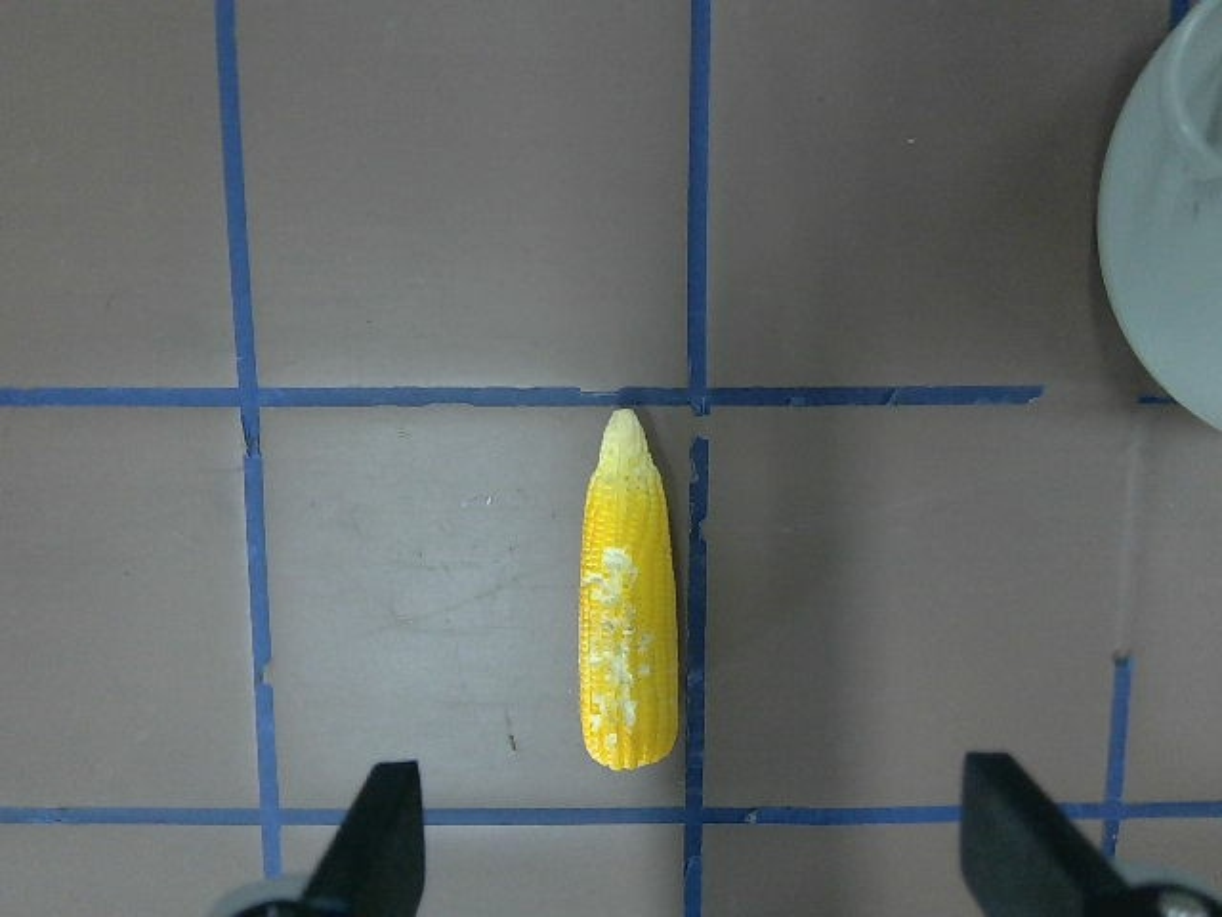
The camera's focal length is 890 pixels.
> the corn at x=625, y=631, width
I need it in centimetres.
4.9 centimetres
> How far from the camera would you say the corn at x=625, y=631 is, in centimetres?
44.3 centimetres
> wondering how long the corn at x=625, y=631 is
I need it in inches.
7.2 inches
